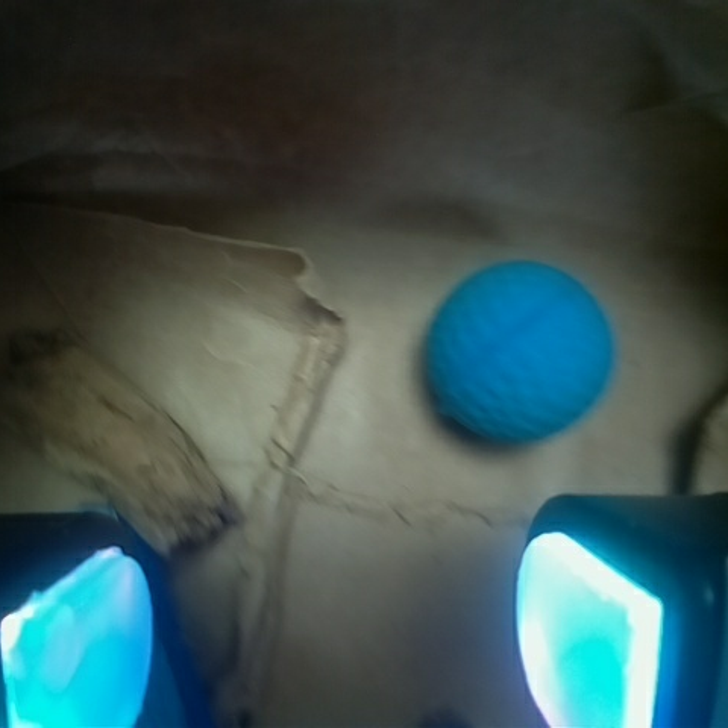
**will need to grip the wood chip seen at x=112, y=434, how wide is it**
22 millimetres

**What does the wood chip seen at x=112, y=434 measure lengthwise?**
62 millimetres

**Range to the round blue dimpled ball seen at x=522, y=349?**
99 millimetres

